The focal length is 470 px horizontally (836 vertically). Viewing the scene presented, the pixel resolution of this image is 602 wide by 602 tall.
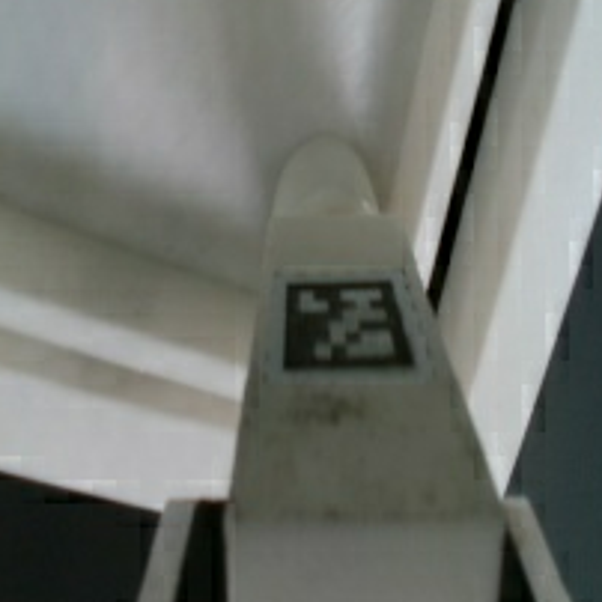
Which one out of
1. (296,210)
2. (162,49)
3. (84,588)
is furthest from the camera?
(84,588)

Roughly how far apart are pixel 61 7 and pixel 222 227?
0.06 meters

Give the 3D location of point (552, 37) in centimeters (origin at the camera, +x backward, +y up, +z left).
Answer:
(-11.2, 3.6, -6.1)

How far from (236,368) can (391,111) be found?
63mm

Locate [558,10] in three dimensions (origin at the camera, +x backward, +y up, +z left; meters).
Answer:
(-0.110, 0.039, -0.061)

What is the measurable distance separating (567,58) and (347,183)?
0.06 meters

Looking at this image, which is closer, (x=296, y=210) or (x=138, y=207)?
(x=296, y=210)

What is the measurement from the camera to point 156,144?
14.0cm

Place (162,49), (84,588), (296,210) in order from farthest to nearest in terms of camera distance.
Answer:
(84,588), (162,49), (296,210)

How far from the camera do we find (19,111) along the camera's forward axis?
0.442 ft

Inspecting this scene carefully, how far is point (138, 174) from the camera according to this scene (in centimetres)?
14.2

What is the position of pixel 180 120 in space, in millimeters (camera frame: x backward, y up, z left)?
(-138, 30, 35)

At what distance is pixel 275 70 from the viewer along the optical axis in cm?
13.6

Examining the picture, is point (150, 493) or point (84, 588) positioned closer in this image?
point (150, 493)

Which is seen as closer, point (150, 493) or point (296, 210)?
point (296, 210)

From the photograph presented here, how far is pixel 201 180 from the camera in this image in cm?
14.3

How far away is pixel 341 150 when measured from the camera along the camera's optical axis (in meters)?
0.14

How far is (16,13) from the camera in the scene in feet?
0.42

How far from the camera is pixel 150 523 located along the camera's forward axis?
7.02 inches

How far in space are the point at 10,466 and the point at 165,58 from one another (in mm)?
78

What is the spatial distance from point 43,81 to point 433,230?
11.0 centimetres

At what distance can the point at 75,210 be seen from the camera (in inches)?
5.65

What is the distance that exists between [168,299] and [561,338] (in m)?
0.14
